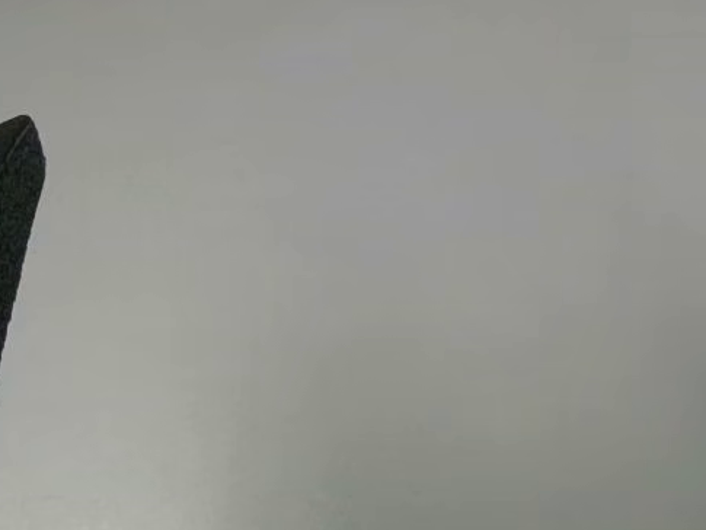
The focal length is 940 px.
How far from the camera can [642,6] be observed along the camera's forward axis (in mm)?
363

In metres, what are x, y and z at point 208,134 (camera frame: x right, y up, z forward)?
(-0.050, 0.046, 0.323)

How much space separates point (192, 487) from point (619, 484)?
0.103 m

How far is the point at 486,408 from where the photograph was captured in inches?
9.68

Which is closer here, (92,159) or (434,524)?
(434,524)

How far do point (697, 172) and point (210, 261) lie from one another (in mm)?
157

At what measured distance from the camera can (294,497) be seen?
23.3 cm

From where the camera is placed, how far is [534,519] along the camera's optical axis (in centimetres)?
22.6

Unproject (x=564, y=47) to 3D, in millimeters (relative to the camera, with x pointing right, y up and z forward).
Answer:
(79, 82, 347)

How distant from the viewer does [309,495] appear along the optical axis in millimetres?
232

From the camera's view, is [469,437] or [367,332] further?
[367,332]

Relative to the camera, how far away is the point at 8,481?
0.239 metres

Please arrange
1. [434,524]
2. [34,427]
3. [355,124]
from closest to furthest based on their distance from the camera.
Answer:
[434,524]
[34,427]
[355,124]

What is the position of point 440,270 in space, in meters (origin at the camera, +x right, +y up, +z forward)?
(0.026, -0.001, 0.278)

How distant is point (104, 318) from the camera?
272 millimetres

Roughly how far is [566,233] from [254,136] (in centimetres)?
11.1

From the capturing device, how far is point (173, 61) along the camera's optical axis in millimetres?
352

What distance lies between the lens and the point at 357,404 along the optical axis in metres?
0.248

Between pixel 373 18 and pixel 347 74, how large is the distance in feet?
0.125

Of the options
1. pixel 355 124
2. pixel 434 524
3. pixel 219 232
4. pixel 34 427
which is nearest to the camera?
pixel 434 524

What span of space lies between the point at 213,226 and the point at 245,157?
0.032 m

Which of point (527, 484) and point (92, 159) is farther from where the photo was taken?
point (92, 159)

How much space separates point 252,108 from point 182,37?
56 millimetres
